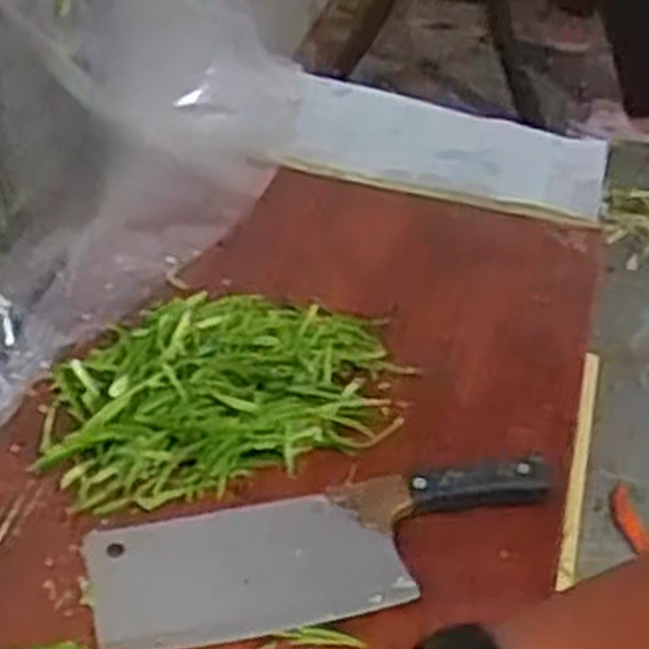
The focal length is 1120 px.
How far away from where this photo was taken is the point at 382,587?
0.643 m

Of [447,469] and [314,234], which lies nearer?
[447,469]

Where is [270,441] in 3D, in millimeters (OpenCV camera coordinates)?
(-35, 75, 720)

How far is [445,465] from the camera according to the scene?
0.735 m

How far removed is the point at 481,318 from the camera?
0.865 metres

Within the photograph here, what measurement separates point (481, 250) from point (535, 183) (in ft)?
0.473

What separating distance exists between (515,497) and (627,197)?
1.952 m

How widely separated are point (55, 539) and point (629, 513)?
1.292 meters

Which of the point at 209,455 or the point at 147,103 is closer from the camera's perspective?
the point at 209,455

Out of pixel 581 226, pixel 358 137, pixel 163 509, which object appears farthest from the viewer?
pixel 358 137

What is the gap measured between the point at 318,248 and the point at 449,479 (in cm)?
32.4

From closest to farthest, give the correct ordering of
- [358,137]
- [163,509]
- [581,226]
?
1. [163,509]
2. [581,226]
3. [358,137]

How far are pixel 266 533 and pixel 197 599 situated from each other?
63mm

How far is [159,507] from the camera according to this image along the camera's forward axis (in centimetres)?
68.4

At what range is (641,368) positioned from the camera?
2.025m

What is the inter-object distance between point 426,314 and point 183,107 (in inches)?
9.78

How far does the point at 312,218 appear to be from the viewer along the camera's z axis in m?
0.963

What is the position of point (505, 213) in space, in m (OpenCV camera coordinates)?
(0.155, -0.095, 0.979)

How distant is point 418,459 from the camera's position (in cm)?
73.7

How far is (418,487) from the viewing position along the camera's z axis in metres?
0.694

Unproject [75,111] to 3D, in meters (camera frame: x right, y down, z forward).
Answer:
(-0.170, -0.145, 0.762)

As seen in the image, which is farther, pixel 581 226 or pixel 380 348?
pixel 581 226

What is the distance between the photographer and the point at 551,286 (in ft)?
2.939
